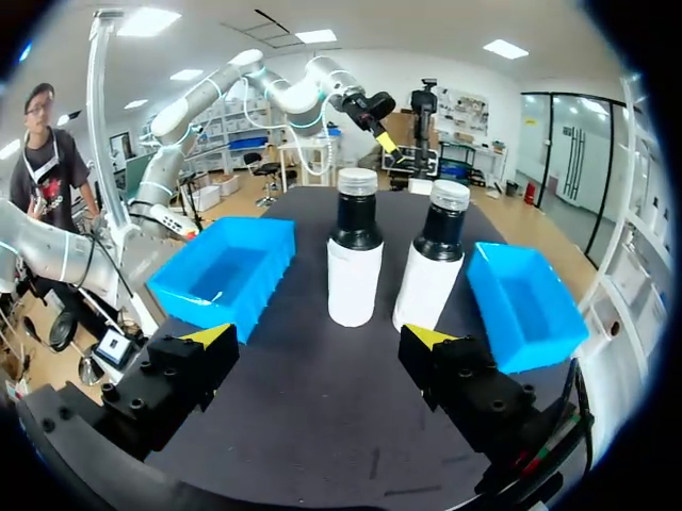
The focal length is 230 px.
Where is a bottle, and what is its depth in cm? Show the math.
Location: (356, 240)
Opposite edges: (327, 247), (383, 247)
Size in pixels = 383 - 327 = 56 px
Actual size ~ 5.9 cm
Depth = focal length * actual size / size in pixels = 230 * 5.9 / 56 = 24.2 cm
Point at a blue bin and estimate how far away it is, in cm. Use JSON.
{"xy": [221, 281], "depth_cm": 36.4}
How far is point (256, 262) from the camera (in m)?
0.410
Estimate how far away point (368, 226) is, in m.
0.224
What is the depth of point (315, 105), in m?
0.507
